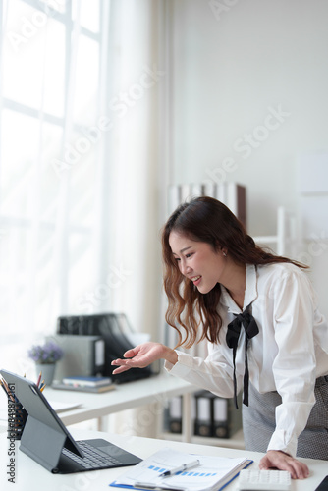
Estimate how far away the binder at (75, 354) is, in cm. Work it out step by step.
Edges: (46, 341), (103, 341)
Real span parallel to the image plane ~ 26.1 cm
Apparent span = 103 - 46 = 57 px
Focal length ~ 580 px
Distance from the camera = focal length * real span / apparent span = 580 * 26.1 / 57 = 265.6 cm
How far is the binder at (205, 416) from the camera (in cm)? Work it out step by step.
Edges: (204, 391), (203, 436)
Real span parallel to the image plane ~ 25.0 cm
Apparent span = sqrt((204 - 203)**2 + (436 - 391)**2) = 45 px
Distance from the camera = focal length * real span / apparent span = 580 * 25.0 / 45 = 322.2 cm
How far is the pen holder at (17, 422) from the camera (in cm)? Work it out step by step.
Edges: (17, 399), (17, 440)
Real span parallel to the image plane ~ 11.2 cm
Apparent span = 440 - 399 = 41 px
Distance from the camera = focal length * real span / apparent span = 580 * 11.2 / 41 = 158.4 cm
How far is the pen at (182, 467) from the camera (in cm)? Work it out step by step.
Edges: (160, 476), (199, 462)
Real span parallel to the image plane ~ 9.5 cm
Apparent span = sqrt((199 - 160)**2 + (476 - 462)**2) = 41 px
Distance from the camera = focal length * real span / apparent span = 580 * 9.5 / 41 = 134.4 cm
